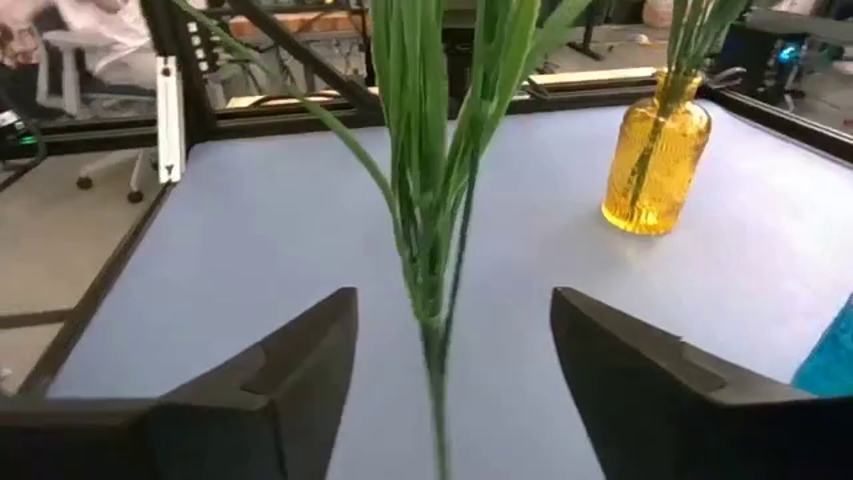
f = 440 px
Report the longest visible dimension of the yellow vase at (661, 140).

12.5 cm.

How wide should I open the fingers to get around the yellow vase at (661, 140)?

6.2 cm.

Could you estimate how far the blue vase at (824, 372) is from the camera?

19.2 cm.

